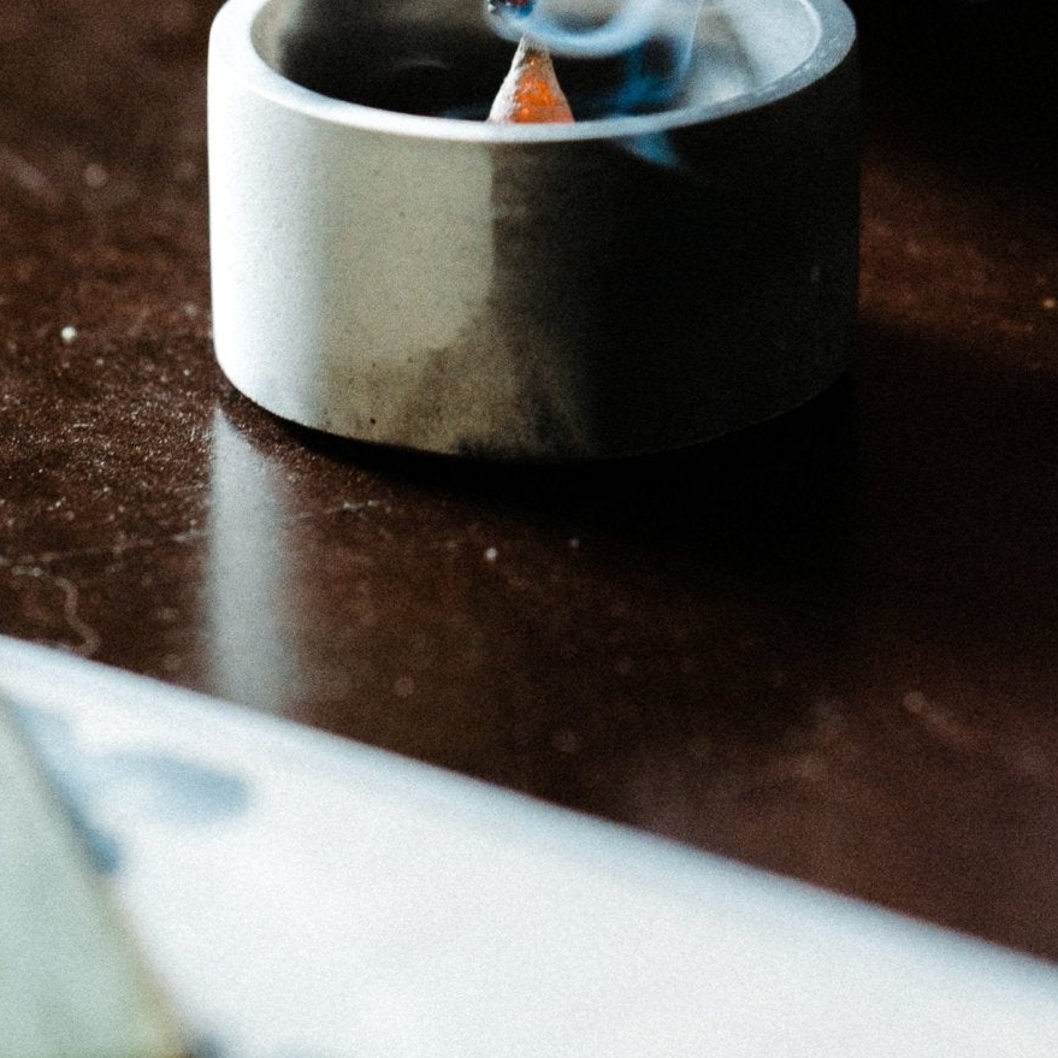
The round concrete incense holder located at (525, 216) has a depth from the camera of 0.435m.
